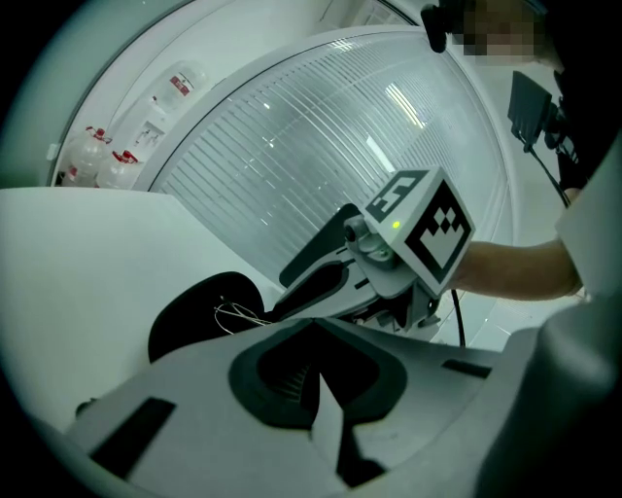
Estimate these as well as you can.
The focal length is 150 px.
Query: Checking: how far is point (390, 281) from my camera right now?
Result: About 8.4 centimeters.
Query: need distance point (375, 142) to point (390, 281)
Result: About 37.9 centimeters.
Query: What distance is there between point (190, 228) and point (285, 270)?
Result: About 20.3 centimeters.
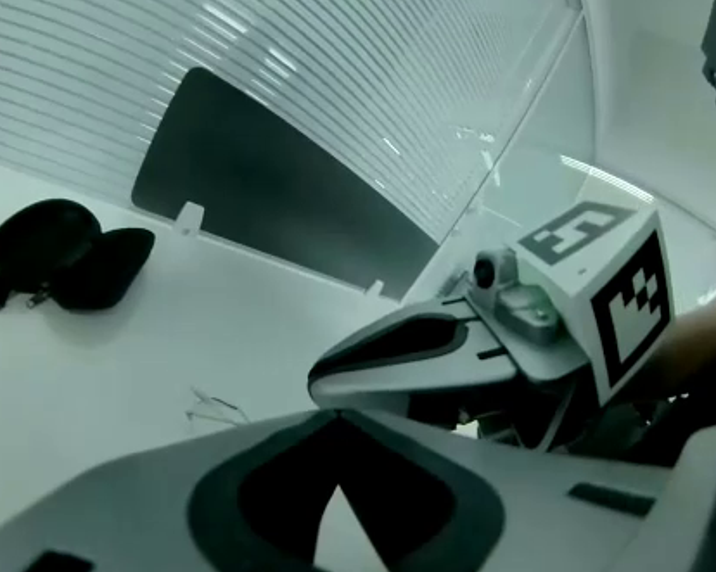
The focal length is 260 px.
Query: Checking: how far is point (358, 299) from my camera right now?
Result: About 66.4 centimeters.
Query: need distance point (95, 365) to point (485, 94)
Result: About 96.4 centimeters.
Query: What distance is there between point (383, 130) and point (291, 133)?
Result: About 23.3 centimeters.
